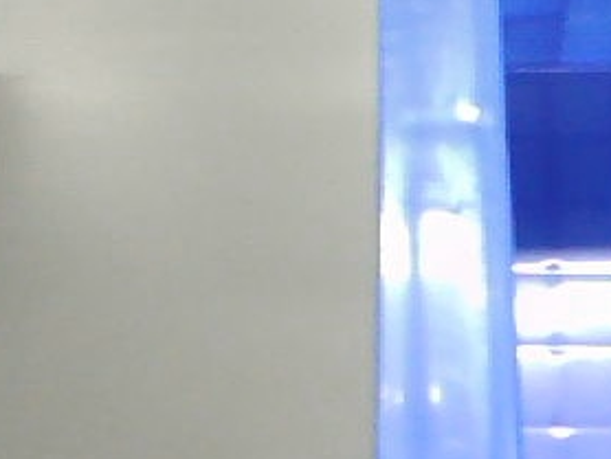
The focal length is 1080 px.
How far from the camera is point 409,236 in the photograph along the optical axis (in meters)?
0.148

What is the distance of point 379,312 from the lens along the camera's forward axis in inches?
5.65

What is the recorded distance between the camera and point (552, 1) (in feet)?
0.952

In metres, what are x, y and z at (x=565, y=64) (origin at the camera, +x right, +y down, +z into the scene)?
(0.078, -0.050, 0.323)

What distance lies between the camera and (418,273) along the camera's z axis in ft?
0.471

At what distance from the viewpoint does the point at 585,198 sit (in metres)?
0.317

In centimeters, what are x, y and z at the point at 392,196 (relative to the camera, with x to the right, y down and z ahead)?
(1.2, -0.5, 15.5)

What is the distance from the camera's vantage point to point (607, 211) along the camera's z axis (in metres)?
0.313

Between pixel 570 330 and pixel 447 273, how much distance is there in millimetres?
155

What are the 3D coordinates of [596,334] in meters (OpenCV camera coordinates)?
(0.078, 0.028, 0.286)

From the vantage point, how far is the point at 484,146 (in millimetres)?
157

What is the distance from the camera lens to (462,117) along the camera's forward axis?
161 millimetres

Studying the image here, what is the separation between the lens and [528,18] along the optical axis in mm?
298
